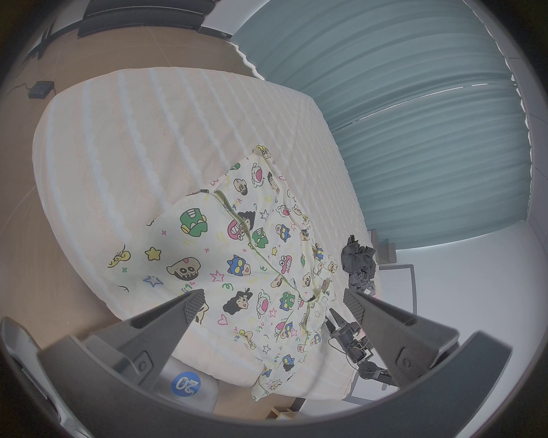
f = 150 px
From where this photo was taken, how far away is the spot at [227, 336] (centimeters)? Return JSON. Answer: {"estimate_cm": 22.5}
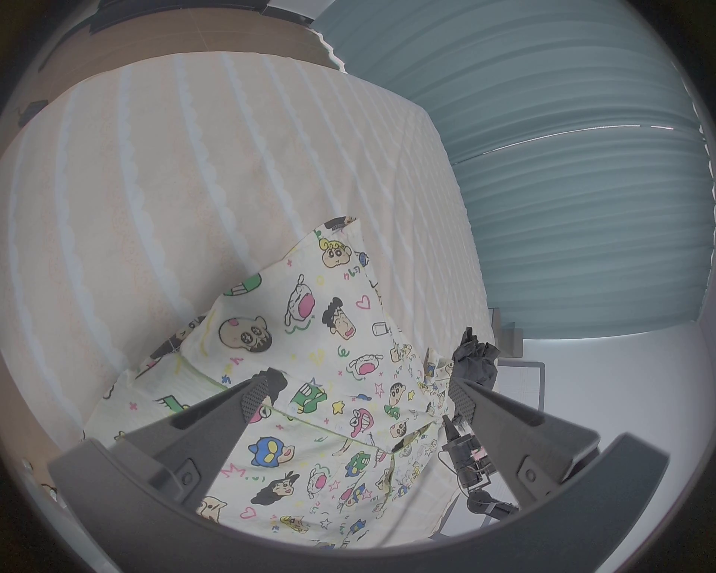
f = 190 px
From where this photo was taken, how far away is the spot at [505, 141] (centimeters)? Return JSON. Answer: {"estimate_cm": 80.3}
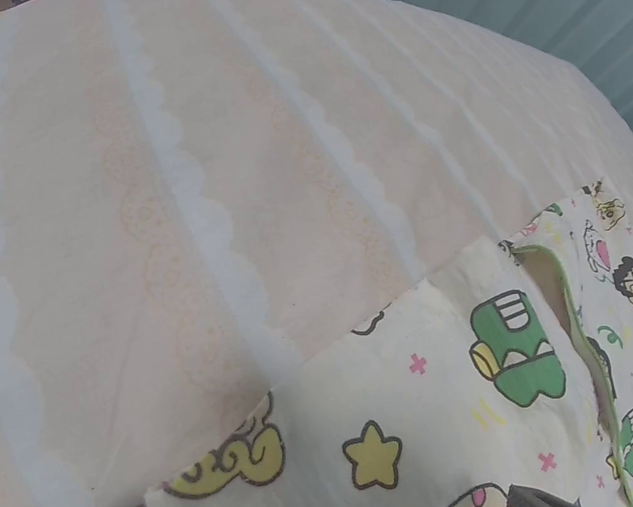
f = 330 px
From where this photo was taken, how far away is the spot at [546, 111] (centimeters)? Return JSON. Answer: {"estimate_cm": 37.3}
